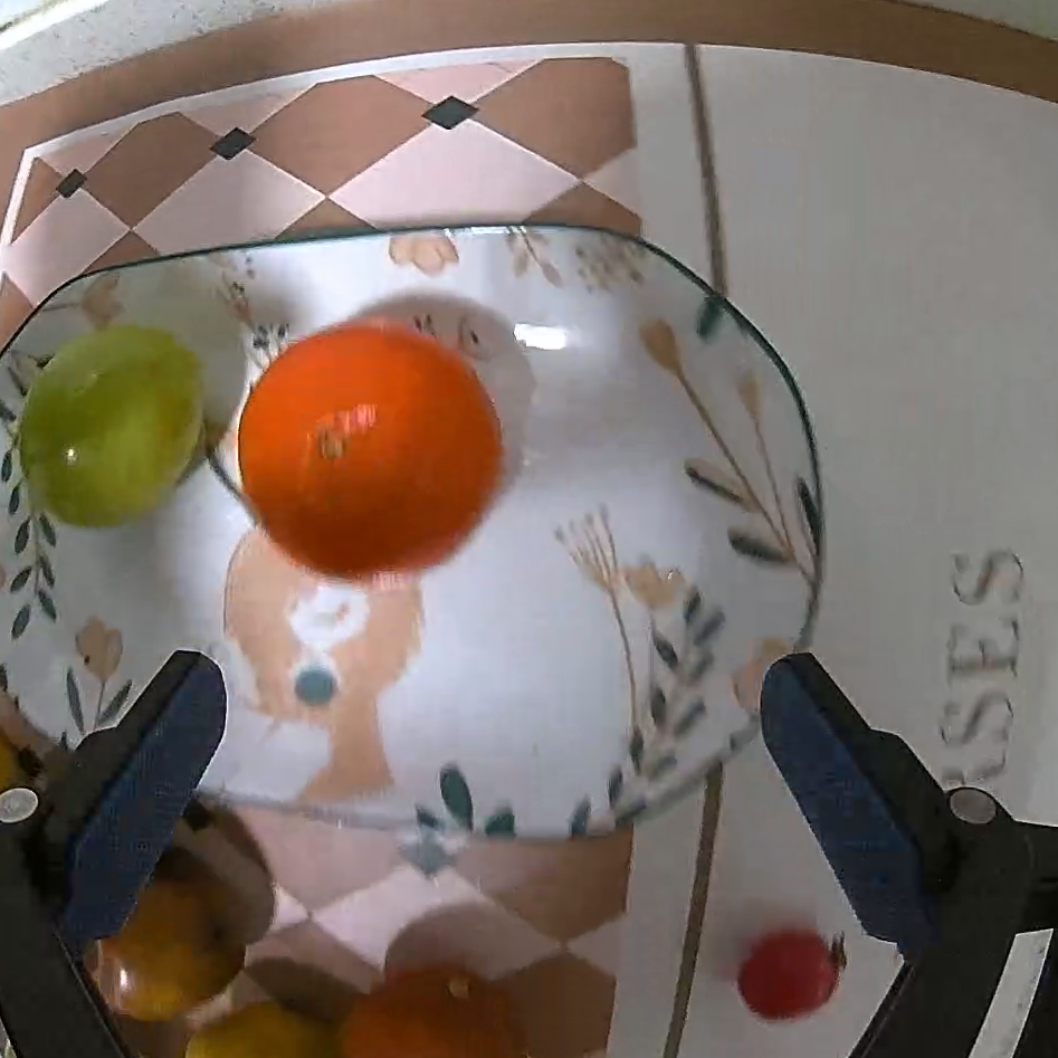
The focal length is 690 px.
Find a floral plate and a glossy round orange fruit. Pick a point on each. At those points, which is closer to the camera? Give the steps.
Floral plate: at (718, 422), depth ~ 17.1 cm
Glossy round orange fruit: at (371, 447), depth ~ 14.3 cm
Compare the depths: 14.3 < 17.1
Closer to the camera: glossy round orange fruit
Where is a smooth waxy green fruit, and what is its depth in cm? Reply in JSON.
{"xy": [111, 426], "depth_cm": 16.0}
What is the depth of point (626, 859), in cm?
17.7
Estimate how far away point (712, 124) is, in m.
0.197
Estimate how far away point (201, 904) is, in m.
0.166
